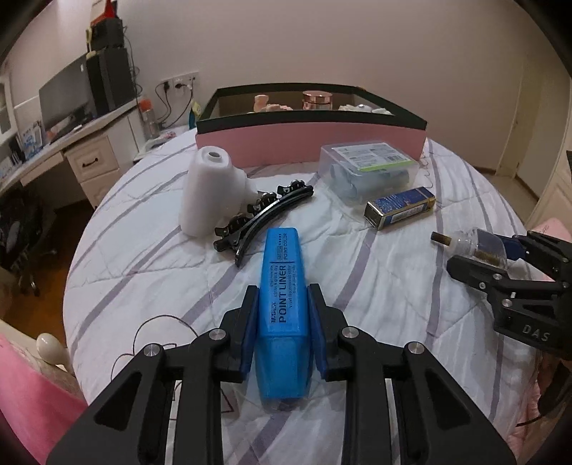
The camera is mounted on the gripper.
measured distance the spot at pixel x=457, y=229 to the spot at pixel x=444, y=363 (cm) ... 12.6
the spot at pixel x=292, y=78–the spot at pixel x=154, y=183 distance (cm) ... 126.7
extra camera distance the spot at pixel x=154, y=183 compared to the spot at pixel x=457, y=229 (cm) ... 5.2
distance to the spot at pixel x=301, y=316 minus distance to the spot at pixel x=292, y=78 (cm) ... -98.6
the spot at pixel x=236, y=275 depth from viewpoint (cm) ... 12.8
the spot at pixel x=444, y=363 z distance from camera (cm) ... 8.0
